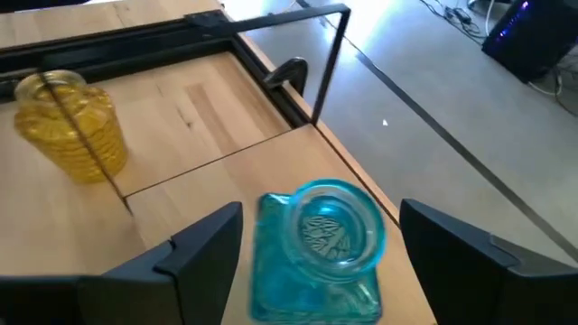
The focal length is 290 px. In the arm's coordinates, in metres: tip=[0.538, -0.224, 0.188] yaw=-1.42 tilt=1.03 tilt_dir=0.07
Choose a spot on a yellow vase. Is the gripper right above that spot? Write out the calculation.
Yellow vase: pixel (42, 125)
Where the gripper would land: (277, 315)
Offset right in the image: about -0.204 m
Offset up in the image: about 0.114 m
Image right, in the arm's axes = (cos(yaw), sin(yaw)) = (cos(-1.42), sin(-1.42)) = (0.150, -0.989)
Image up, in the arm's axes = (-sin(yaw), cos(yaw)) = (0.989, 0.150)
Move = offset right * image right + offset up * image up = -0.204 * (0.150, -0.989) + 0.114 * (0.989, 0.150) = (0.082, 0.219) m
Target = tip + move = (0.538, -0.224) + (0.082, 0.219) = (0.620, -0.005) m
Distance to move = sqrt(0.082^2 + 0.219^2) = 0.234 m
Lined up (within 0.02 m)? 0.234 >= 0.02, so no
